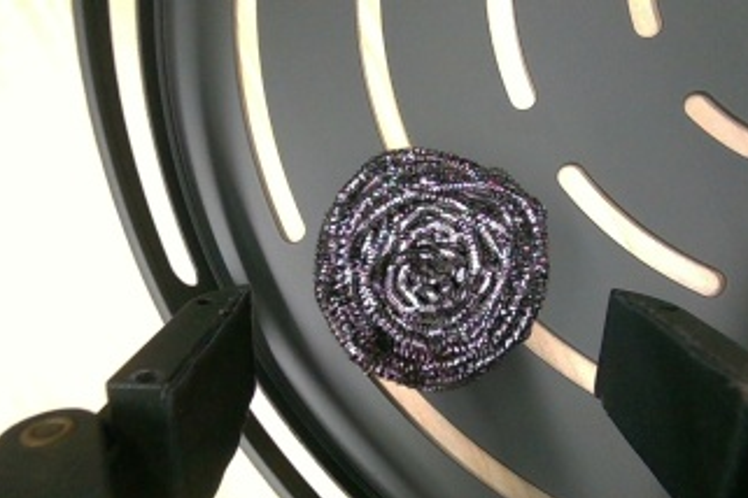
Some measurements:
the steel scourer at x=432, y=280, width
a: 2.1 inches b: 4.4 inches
a
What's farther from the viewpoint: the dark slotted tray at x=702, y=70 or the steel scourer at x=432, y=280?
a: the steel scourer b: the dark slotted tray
b
